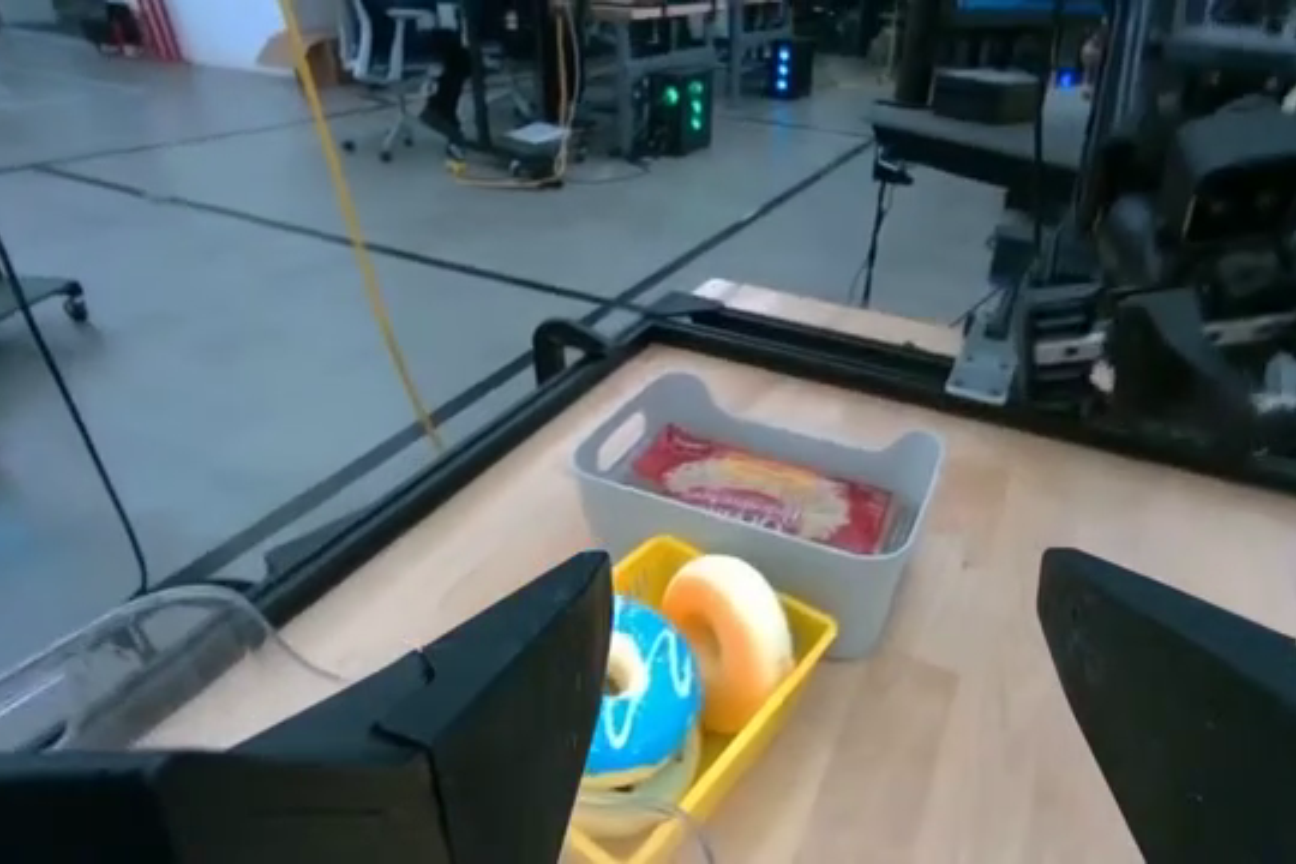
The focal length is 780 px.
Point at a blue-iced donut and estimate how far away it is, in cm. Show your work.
Pixel: (651, 706)
Endpoints: (634, 784), (663, 621)
Size in the image = √((663 - 634)² + (784 - 621)²) = 166 px
Physical size ≈ 6.9 cm
Depth = focal length · physical size / size in the image = 780 · 6.9 / 166 = 32.4 cm
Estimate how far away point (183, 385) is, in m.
2.234
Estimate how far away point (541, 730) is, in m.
0.080
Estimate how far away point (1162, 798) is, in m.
0.080
